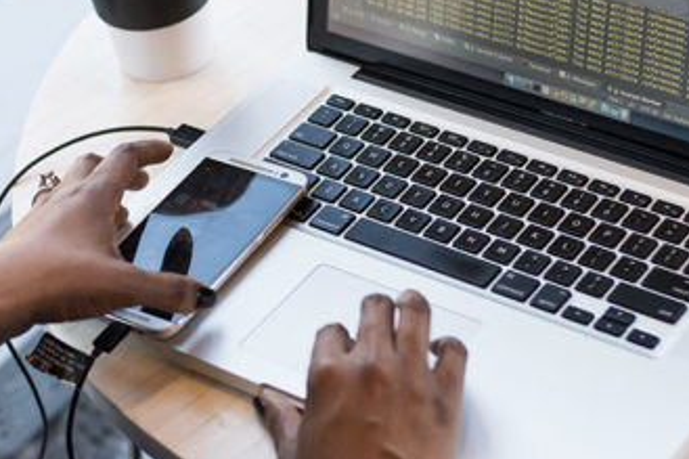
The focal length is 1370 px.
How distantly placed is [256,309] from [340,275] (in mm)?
64

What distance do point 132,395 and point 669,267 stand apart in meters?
0.37

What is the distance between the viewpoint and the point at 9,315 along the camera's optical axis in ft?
3.05

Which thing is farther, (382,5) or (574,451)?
(382,5)

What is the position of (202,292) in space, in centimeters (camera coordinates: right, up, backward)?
(-10, -4, -93)

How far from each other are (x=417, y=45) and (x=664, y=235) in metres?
0.26

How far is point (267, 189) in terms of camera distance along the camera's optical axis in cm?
100

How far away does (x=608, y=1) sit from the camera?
0.98 metres

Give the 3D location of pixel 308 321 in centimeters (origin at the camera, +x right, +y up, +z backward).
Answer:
(-2, -6, -93)

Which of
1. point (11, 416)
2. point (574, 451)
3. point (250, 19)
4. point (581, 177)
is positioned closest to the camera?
point (574, 451)

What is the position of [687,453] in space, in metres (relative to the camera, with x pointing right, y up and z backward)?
(0.21, -0.13, -0.85)

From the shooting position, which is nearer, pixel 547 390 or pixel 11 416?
pixel 547 390

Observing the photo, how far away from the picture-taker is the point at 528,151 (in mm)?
1032

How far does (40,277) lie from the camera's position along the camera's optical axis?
93 cm

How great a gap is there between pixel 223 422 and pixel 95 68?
44cm

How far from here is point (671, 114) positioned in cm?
100

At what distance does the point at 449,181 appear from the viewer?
1.01 m

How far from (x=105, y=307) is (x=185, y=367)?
0.07 meters

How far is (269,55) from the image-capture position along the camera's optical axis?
1198 mm

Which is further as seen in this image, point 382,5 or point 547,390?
point 382,5

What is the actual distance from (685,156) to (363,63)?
0.27m

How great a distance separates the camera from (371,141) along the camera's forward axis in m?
1.05

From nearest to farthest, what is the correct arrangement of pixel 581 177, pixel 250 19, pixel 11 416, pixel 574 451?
pixel 574 451
pixel 581 177
pixel 250 19
pixel 11 416
